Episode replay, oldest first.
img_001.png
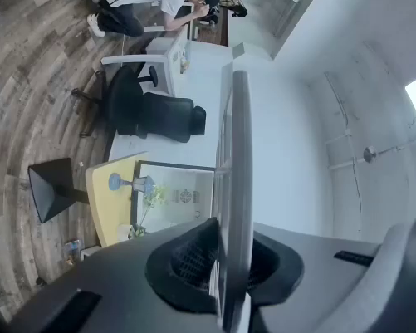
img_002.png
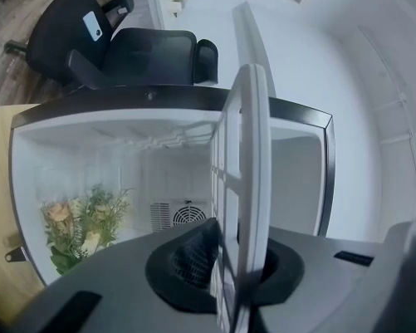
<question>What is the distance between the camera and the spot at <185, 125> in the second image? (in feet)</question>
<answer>0.4</answer>
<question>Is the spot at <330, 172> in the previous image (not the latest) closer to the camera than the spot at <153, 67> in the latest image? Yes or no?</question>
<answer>No.</answer>
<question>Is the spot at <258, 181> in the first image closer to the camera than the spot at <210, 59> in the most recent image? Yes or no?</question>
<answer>No.</answer>
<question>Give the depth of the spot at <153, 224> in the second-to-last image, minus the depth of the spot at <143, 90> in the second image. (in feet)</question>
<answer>2.0</answer>
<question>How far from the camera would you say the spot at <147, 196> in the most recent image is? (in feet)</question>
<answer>0.9</answer>
